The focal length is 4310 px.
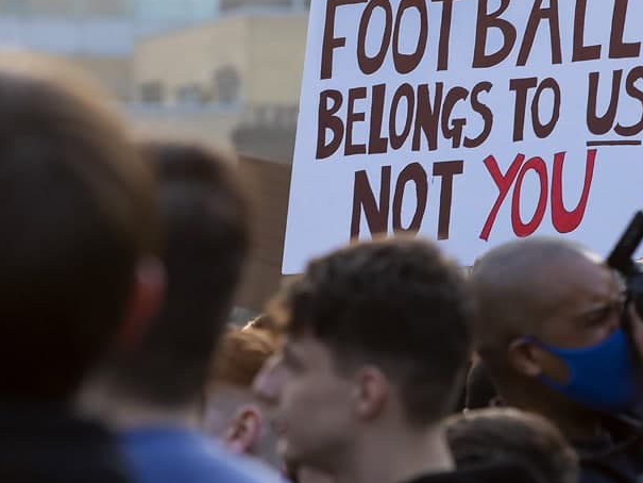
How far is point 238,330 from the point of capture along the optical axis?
8.15m

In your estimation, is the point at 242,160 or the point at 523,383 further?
the point at 242,160

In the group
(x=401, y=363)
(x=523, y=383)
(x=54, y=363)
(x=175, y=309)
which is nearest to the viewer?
(x=54, y=363)

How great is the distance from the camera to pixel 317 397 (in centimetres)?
582

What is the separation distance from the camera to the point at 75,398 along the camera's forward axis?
355 centimetres

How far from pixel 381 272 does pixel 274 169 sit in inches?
283

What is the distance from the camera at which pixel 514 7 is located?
448 inches

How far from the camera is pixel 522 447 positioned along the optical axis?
6.00 m

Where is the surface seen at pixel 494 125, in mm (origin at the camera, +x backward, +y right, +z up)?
(-11169, 449, 301)

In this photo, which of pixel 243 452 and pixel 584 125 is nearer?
pixel 243 452

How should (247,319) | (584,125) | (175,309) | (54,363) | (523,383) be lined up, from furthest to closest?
1. (247,319)
2. (584,125)
3. (523,383)
4. (175,309)
5. (54,363)

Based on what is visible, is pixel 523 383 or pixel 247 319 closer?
pixel 523 383

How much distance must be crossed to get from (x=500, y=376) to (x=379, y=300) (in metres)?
1.25

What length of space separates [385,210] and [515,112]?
42 centimetres

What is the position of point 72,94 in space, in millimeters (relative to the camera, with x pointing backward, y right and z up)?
(-3628, -209, 124)

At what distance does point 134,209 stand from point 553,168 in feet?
24.2

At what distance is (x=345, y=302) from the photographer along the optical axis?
5.86 metres

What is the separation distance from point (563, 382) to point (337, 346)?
1120mm

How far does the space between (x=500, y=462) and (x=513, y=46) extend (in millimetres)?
5706

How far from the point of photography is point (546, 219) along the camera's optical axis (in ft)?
35.3

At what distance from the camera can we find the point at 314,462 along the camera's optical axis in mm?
5823

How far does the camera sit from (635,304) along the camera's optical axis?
6.70 metres

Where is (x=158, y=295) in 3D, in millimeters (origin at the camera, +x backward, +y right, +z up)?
(-3746, -141, -47)
